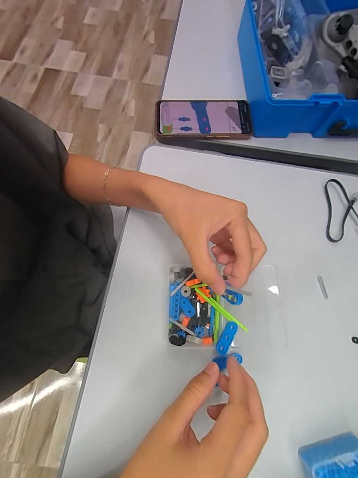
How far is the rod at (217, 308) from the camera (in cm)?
23.3
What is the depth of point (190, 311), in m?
0.233
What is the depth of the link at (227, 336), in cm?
22.6
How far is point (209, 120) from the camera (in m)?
0.329
